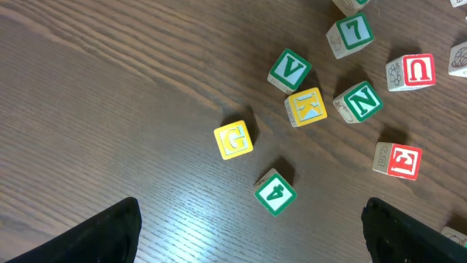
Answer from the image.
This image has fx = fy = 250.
[request] Seen from in front of a backlit sign showing this photo, does the green-edged block at (276, 194) appear to the right or left of the green block at (362, 99)?
[reply] Left
[request] If the yellow block at (233, 139) were moved halfway toward the green block at (362, 99), would it then be right of the green block at (362, 99) in the camera's view?
[reply] No
[request] Sweeping your gaze down the frame from its upper edge, which would you notice first, the green-edged block at (276, 194) or the yellow block at (233, 139)?
[reply] The yellow block
[request] If each object's y is its pixel distance from the top edge of the image, which is farther from zero, the green-edged block at (276, 194) or the yellow block at (233, 139)?
[reply] The green-edged block
